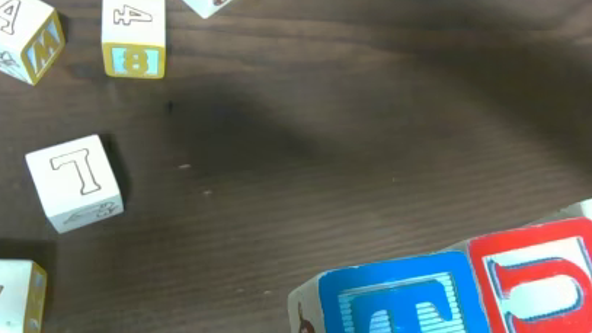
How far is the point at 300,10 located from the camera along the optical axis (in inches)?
11.68

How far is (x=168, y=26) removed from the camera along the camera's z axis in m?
0.27

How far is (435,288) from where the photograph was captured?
0.08 metres

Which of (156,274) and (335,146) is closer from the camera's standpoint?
(156,274)

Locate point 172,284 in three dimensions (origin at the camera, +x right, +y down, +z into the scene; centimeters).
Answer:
(-5.8, 5.5, 21.6)

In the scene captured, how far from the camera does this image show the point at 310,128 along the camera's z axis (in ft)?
0.88

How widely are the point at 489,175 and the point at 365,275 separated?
0.775 feet

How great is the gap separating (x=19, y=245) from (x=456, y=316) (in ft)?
0.64

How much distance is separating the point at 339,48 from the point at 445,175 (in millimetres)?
100

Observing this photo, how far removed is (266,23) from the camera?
0.938ft

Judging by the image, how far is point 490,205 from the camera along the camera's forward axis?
28.4cm

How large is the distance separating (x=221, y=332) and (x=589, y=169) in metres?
0.26

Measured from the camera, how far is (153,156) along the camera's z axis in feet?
0.77

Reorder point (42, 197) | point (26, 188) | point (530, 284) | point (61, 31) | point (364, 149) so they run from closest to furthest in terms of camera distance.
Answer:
1. point (530, 284)
2. point (42, 197)
3. point (26, 188)
4. point (61, 31)
5. point (364, 149)

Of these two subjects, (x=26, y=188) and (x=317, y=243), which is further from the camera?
(x=317, y=243)

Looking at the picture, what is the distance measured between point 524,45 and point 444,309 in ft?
1.03

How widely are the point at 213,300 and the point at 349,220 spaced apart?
0.08 m

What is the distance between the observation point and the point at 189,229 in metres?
0.23

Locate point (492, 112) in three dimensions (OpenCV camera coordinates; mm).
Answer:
(126, -34, 311)

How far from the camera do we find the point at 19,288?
170 millimetres

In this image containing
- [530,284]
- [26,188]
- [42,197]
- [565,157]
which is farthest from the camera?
[565,157]

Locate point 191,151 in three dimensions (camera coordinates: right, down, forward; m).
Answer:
(-0.054, -0.007, 0.242)
